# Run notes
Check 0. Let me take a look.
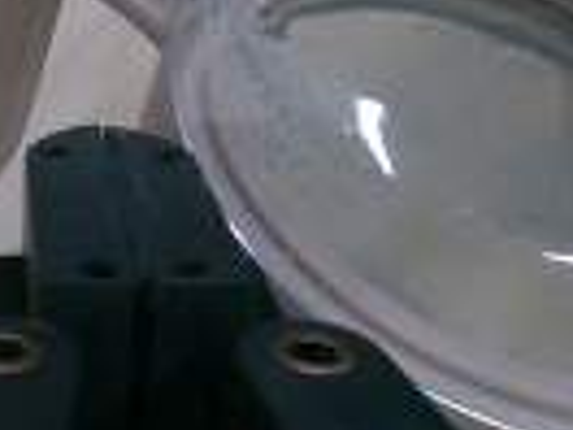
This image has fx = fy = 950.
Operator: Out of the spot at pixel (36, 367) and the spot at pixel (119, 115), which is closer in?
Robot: spot at pixel (36, 367)
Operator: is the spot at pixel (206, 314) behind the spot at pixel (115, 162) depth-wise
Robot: no
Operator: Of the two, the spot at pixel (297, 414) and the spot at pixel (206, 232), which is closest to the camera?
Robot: spot at pixel (297, 414)
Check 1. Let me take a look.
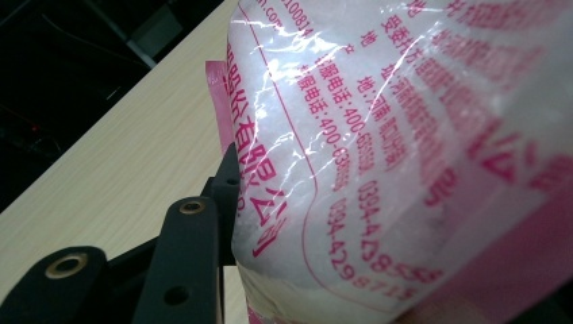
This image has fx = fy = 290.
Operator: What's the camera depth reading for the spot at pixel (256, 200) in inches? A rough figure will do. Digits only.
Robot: 3
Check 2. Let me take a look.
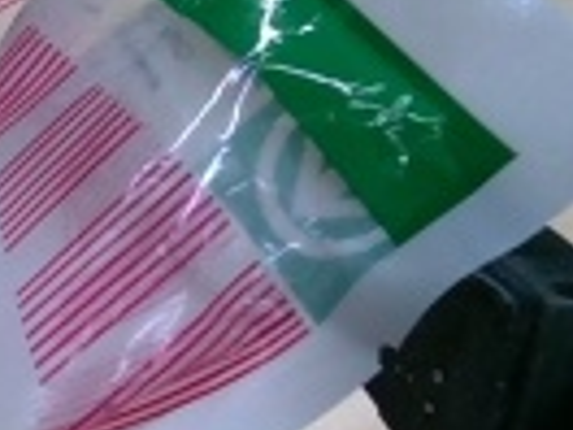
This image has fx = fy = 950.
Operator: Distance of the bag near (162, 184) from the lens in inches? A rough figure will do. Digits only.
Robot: 4
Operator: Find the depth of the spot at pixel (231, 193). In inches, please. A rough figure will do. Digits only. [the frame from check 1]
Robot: 4
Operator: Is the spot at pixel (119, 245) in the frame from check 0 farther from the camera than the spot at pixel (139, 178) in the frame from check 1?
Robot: no
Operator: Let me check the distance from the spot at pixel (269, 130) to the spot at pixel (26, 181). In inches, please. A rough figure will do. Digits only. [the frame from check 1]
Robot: 60
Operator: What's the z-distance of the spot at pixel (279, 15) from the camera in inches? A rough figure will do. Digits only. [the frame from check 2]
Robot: 4
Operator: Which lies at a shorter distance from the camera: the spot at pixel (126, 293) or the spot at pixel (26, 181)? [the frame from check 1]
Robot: spot at pixel (126, 293)
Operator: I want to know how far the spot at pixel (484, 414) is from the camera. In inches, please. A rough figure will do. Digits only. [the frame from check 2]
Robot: 3
